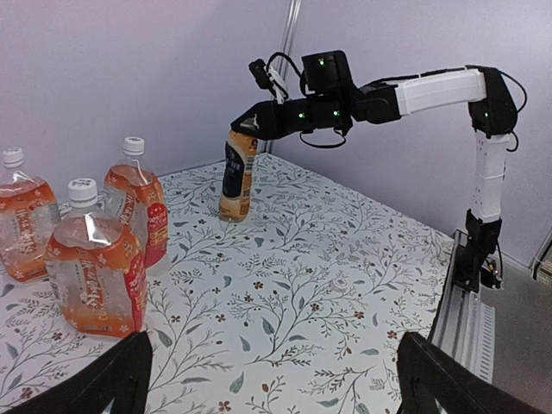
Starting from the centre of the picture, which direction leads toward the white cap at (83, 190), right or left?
Left.
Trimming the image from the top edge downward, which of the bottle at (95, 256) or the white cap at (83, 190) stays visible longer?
The bottle.
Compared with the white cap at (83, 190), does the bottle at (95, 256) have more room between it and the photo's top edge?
Yes.
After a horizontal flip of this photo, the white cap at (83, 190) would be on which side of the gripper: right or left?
Right.
